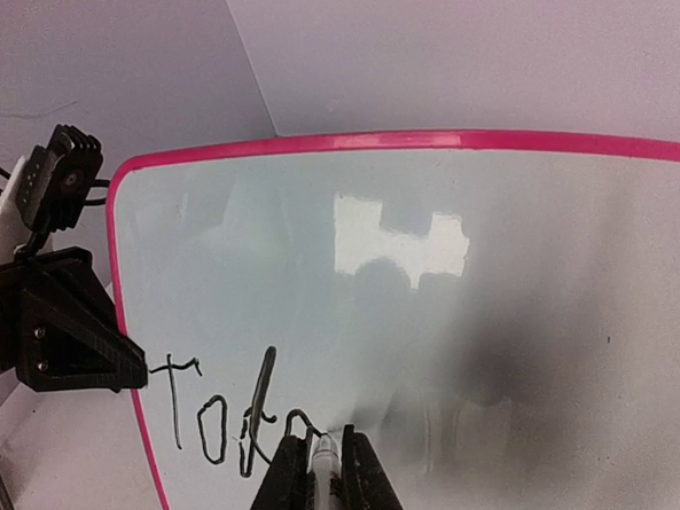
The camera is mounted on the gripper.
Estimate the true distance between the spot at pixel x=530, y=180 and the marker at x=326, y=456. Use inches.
3.5
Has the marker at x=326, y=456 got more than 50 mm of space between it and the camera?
yes
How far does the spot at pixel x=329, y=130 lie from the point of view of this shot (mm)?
691
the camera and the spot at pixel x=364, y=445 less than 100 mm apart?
yes
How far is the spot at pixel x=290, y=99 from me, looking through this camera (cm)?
68.9
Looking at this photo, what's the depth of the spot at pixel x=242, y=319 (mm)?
147
